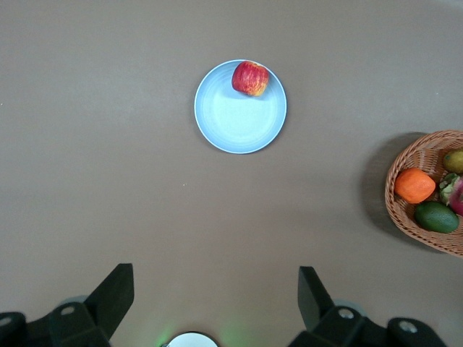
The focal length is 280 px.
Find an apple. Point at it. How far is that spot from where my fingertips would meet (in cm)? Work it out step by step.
Where the fingertips would meet: at (216, 282), depth ≈ 16.4 cm
Apple: at (249, 79), depth ≈ 54.5 cm
Ahead = object depth − fingertip depth = 54.5 − 16.4 = 38.1 cm
Right of the fingertips ≈ 4.2 cm
Down from the fingertips ≈ -25.2 cm
Total distance = √(ahead² + right² + down²) = √(38.1² + 4.2² + (-25.2)²) = 45.9 cm
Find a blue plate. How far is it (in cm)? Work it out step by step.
Position in the image: (233, 120)
Edges: (196, 91), (282, 123)
Apparent span = √((282 − 196)² + (123 − 91)²) = 92 px
Physical span ≈ 19.7 cm
Distance = focal length × physical span / apparent span = 280 × 19.7 / 92 = 60.0 cm
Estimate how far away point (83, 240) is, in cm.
68.7
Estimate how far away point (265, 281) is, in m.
0.698
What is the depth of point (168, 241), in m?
0.684
